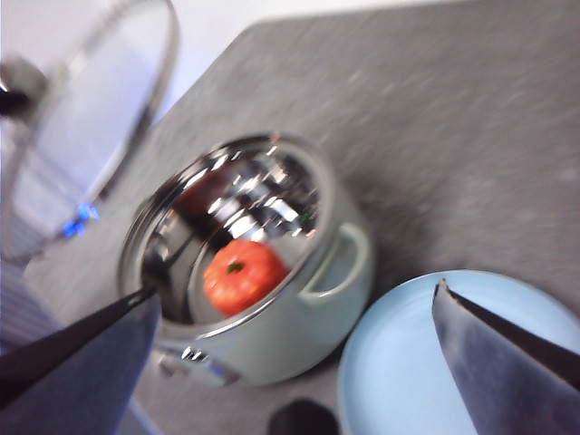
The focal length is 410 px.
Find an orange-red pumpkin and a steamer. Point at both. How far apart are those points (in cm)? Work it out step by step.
Orange-red pumpkin: pixel (243, 275), depth ≈ 38.3 cm
Steamer: pixel (264, 300), depth ≈ 31.4 cm
Offset across the image ≈ 2.7 cm
Depth offset = 38.3 − 31.4 = 6.9 cm
Straight-line distance = √(offset across the image² + depth offset²) = √(2.7² + 6.9²) = 7.4 cm
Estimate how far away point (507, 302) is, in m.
0.35
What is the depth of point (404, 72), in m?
0.62
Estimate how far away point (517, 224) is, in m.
0.40
